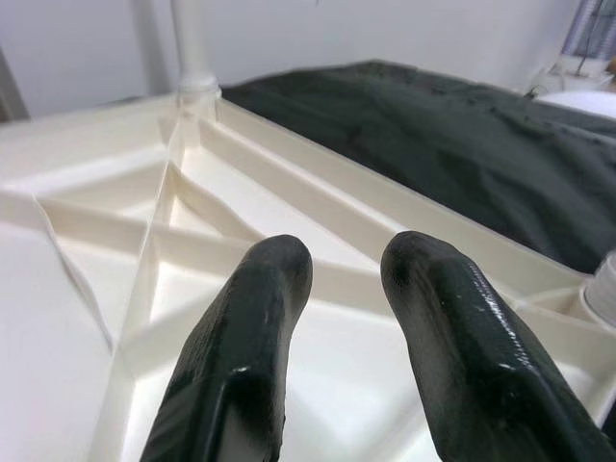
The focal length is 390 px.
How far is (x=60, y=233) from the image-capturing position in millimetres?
235

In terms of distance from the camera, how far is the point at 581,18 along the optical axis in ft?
3.400

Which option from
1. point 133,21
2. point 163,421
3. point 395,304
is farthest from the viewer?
point 133,21

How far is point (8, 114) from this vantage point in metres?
0.509

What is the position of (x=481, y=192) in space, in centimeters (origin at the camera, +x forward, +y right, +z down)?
(35.4, 15.6, -3.5)

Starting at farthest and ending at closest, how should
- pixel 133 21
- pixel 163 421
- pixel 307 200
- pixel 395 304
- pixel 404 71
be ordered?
pixel 404 71, pixel 133 21, pixel 307 200, pixel 395 304, pixel 163 421

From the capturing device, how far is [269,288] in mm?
68

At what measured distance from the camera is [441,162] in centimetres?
40.5

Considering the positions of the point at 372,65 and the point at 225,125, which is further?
the point at 372,65

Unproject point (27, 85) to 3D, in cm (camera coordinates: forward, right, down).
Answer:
(46.5, -34.2, -17.6)

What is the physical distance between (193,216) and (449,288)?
235mm

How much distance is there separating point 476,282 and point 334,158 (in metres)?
0.244

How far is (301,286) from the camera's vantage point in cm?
8.6

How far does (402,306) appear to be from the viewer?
3.42 inches

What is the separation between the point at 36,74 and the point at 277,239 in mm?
531

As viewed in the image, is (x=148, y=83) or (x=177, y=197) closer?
(x=177, y=197)

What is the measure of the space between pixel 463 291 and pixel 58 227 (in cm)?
24.5

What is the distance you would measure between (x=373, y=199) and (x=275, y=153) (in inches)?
4.20

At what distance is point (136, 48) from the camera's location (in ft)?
1.742

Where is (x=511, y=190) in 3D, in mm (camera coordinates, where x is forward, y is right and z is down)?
(357, 185, -38)

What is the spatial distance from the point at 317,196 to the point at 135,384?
6.68 inches

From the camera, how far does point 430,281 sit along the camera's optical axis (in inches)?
2.94

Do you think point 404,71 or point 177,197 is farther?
point 404,71
